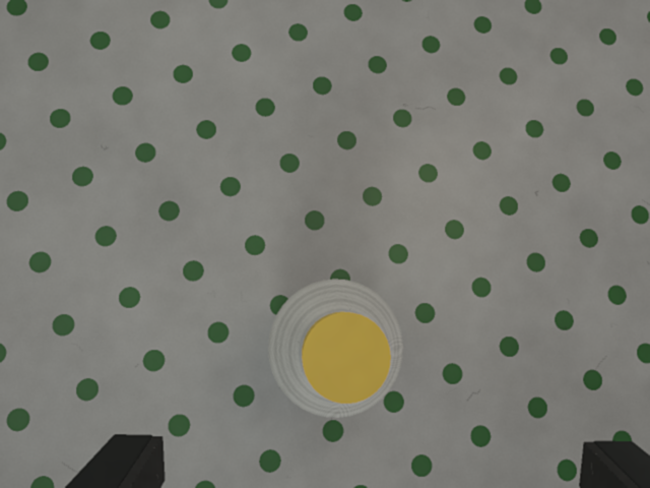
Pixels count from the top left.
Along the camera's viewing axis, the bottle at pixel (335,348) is 15 centimeters out.
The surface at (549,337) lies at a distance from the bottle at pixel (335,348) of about 19 centimeters.
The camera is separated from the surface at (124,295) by 27 centimeters.
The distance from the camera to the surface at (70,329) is 26 centimeters.
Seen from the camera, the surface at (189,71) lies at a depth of 29 centimeters.
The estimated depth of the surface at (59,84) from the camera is 28 centimeters.
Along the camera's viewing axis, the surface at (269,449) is 26 centimeters out.
